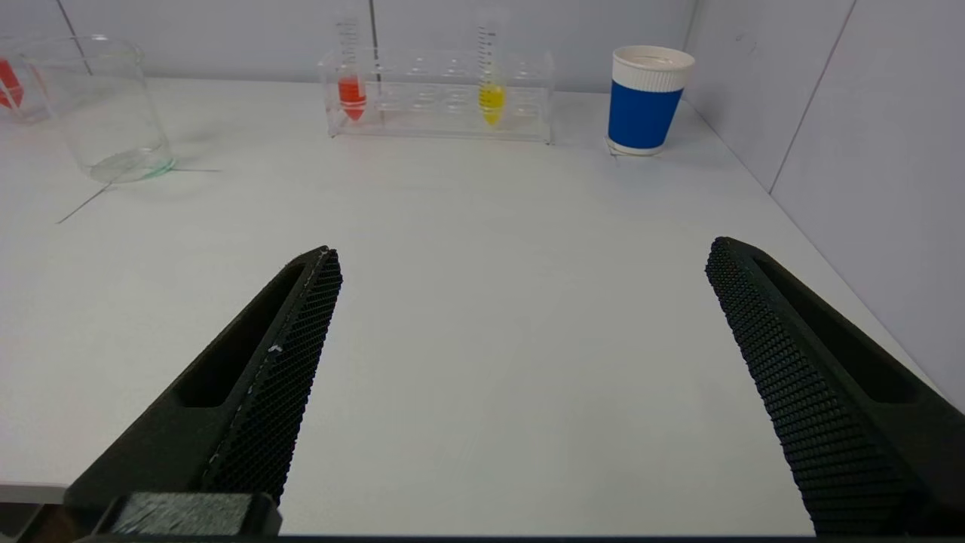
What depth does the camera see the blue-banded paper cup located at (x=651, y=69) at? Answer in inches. 17.5in from the camera.
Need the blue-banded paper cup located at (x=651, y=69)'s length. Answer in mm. I'd guess 109mm.
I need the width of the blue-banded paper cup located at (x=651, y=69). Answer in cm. Close to 6.3cm.
